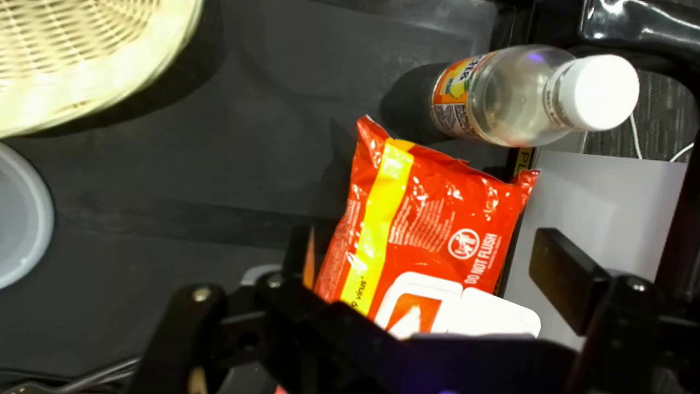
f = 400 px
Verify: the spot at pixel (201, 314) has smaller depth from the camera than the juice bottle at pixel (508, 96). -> Yes
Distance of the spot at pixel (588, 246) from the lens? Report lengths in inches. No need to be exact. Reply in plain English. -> The distance from the camera to the spot at pixel (588, 246) is 15 inches.
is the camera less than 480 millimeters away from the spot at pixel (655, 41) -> Yes
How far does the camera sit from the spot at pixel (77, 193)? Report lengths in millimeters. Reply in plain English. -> The z-distance from the camera to the spot at pixel (77, 193) is 290 millimeters.
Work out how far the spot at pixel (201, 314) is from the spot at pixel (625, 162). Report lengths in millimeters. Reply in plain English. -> The vector from the spot at pixel (201, 314) to the spot at pixel (625, 162) has a length of 386 millimeters.
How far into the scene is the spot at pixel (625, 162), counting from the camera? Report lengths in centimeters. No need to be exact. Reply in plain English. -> The camera sees the spot at pixel (625, 162) at a depth of 36 centimeters.
